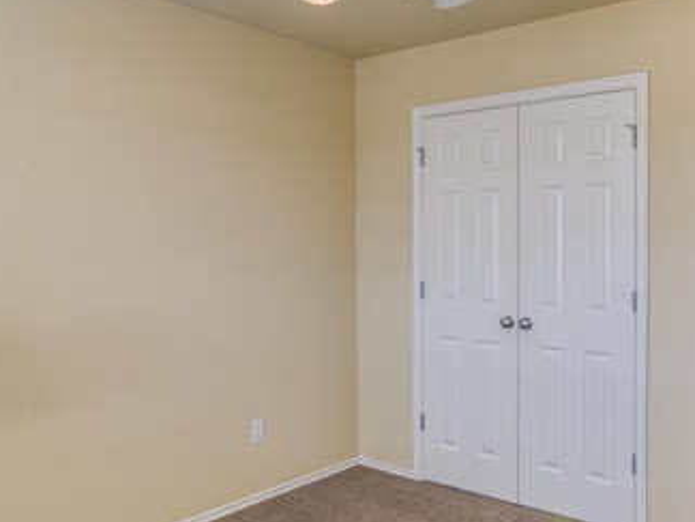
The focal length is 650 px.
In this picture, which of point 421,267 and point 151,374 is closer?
point 151,374

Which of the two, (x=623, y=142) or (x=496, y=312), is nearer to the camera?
(x=623, y=142)

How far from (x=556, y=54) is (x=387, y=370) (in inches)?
79.9

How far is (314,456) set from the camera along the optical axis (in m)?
3.83

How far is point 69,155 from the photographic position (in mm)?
2911

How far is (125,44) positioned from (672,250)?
8.43ft

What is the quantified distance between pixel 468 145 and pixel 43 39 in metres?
1.96

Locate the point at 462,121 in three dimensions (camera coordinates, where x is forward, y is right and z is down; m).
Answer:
(3.49, 0.63, -0.76)

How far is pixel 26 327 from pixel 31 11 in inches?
48.3

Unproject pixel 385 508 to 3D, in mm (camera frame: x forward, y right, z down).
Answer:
(3360, 209, 1243)

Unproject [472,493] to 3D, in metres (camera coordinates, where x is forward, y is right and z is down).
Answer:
(3.48, 0.69, 1.24)

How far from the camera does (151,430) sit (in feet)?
10.4

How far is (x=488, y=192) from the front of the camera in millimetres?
3390

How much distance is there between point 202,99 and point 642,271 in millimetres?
2237

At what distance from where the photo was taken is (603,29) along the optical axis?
2.88 m

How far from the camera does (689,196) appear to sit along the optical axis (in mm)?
2622

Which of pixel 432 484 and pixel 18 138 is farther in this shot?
pixel 432 484

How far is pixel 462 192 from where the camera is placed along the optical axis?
350 centimetres

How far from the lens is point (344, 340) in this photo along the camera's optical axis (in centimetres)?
399

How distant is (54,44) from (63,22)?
10 centimetres

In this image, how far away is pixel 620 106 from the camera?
2836 mm
